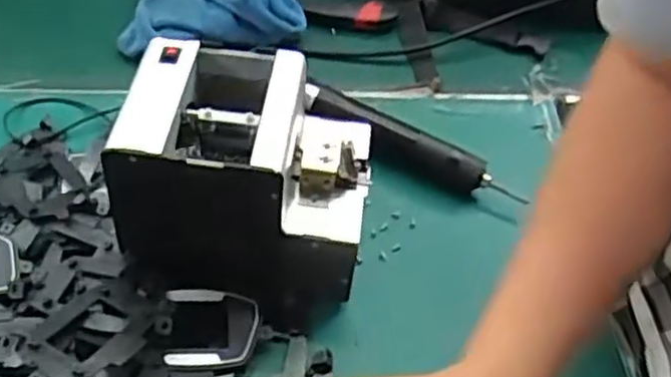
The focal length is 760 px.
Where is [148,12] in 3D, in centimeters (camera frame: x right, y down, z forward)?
(-19.6, -18.5, 77.7)

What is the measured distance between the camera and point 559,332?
0.404 metres

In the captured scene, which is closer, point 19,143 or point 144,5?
point 19,143

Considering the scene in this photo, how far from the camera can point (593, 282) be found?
40.7cm

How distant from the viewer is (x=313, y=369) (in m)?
0.557

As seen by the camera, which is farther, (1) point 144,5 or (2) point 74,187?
(1) point 144,5

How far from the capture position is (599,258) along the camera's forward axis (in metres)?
0.408

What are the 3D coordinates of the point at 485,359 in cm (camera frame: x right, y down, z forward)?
(7.5, 8.7, 40.0)

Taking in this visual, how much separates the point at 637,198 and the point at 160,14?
0.531m

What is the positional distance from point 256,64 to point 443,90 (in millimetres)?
265

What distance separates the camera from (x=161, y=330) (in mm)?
526

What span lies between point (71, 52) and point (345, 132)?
664 mm

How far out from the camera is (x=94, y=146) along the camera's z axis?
2.193 ft

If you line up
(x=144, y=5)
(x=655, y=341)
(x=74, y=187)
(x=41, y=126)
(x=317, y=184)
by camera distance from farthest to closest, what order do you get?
1. (x=144, y=5)
2. (x=41, y=126)
3. (x=74, y=187)
4. (x=317, y=184)
5. (x=655, y=341)

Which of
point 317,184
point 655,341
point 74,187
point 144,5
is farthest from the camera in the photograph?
point 144,5

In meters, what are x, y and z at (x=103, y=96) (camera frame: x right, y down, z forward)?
(-0.230, -0.091, 0.729)

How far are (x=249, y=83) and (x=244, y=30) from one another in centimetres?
21.6

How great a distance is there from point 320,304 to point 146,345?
0.143m

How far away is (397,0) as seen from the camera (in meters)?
0.854

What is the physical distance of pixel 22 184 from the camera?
63.3 cm

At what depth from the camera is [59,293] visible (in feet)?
1.800

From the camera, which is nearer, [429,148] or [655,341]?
[655,341]

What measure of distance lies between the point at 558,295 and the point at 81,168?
42.1cm
